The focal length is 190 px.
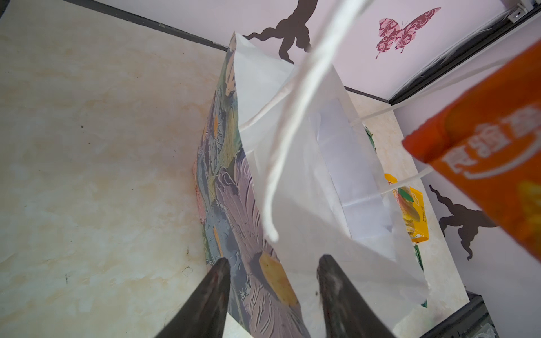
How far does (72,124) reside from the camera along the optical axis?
298 mm

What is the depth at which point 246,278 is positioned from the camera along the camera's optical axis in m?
0.140

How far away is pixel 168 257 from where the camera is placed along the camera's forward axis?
0.958 feet

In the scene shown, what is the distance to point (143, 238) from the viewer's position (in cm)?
28.7

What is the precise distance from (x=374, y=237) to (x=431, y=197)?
0.790 meters

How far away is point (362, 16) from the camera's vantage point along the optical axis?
1.756 feet

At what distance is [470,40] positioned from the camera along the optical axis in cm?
65.3

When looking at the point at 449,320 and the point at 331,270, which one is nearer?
the point at 331,270

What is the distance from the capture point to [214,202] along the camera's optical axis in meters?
0.181

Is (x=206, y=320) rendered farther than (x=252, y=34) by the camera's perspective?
No

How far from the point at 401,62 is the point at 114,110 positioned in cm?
88.9

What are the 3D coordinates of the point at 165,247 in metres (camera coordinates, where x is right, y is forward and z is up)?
(-0.169, 0.295, -0.126)

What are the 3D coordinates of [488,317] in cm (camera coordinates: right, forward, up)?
(67.6, 59.6, -46.4)

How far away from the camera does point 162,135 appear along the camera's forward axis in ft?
1.160

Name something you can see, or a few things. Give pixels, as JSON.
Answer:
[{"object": "paper bag", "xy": [292, 175]}]

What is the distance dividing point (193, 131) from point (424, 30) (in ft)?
2.511

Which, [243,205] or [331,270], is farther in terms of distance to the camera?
[243,205]

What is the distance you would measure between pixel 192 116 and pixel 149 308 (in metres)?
0.310
